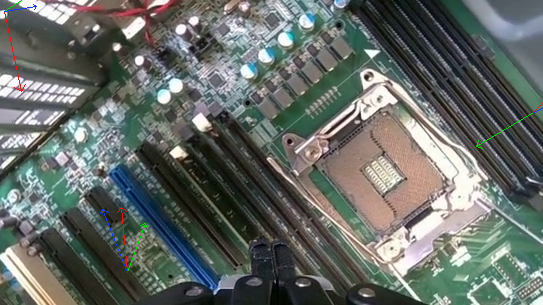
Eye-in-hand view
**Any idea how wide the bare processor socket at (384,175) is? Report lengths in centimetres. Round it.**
5 cm

